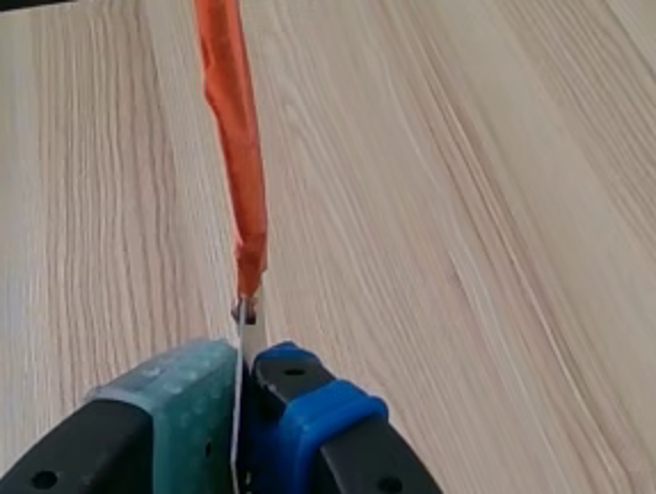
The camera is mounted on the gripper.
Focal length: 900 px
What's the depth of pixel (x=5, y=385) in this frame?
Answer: 45.8 centimeters.
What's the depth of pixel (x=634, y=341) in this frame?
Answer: 46.9 centimeters.
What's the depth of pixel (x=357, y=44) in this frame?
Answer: 64.7 centimeters.
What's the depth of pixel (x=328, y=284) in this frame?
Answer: 50.1 centimeters.
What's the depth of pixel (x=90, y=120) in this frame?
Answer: 59.7 centimeters.
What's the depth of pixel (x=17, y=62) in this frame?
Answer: 64.2 centimeters.
